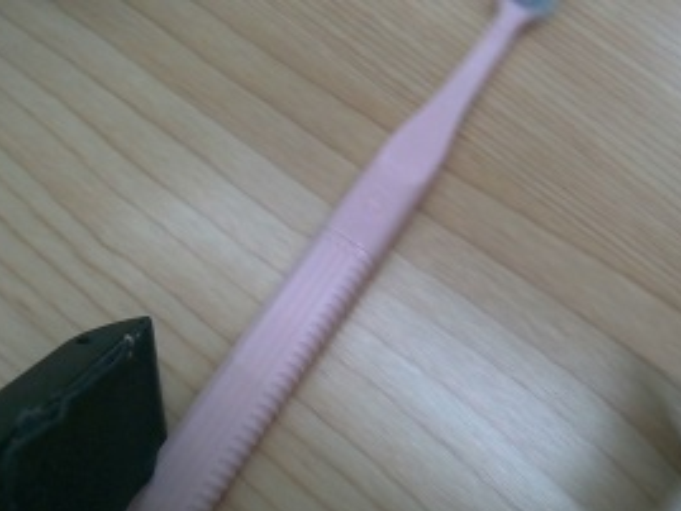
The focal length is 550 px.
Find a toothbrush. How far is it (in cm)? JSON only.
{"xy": [206, 451], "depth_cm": 9.7}
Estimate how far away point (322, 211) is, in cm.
11.3
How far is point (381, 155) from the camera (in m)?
0.118
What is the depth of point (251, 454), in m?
0.097
